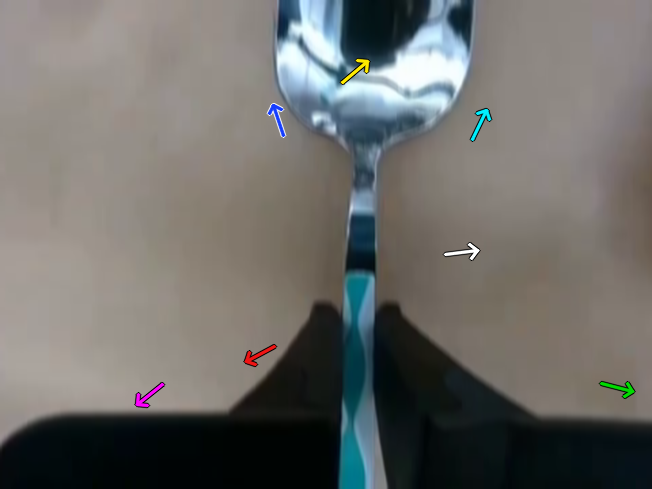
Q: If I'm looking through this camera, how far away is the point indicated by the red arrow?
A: approx. 119 mm
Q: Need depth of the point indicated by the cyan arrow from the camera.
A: approx. 103 mm
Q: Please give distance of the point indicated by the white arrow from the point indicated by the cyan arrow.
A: approx. 33 mm
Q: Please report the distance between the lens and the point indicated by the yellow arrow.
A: approx. 98 mm
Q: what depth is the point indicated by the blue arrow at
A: approx. 106 mm
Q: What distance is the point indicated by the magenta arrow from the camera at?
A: approx. 124 mm
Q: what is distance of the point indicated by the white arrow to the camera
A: approx. 109 mm
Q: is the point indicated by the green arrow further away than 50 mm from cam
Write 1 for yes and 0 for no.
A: 1
